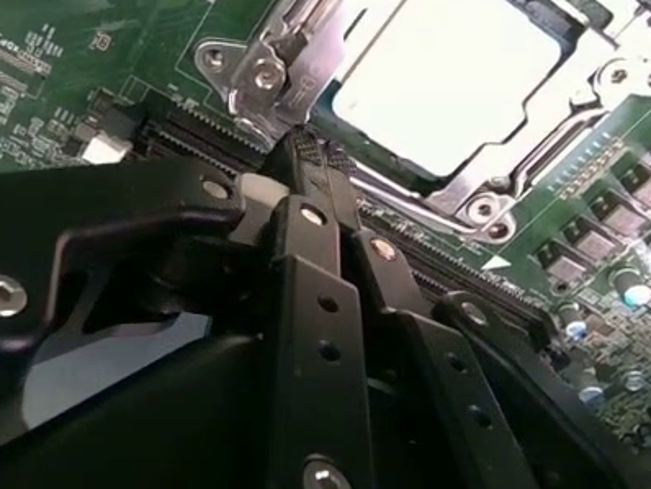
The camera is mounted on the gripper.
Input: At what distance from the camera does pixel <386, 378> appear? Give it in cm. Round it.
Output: 10 cm
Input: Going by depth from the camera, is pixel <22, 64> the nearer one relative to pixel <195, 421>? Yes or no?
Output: no
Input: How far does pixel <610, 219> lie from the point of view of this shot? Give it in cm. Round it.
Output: 18 cm
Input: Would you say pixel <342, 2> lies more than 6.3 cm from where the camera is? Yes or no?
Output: yes
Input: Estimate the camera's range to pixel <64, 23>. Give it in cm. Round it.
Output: 15 cm
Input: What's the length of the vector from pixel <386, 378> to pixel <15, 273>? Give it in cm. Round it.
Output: 6 cm
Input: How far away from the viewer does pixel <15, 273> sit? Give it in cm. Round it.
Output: 7 cm
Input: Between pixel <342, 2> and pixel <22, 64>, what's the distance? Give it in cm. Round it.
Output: 8 cm
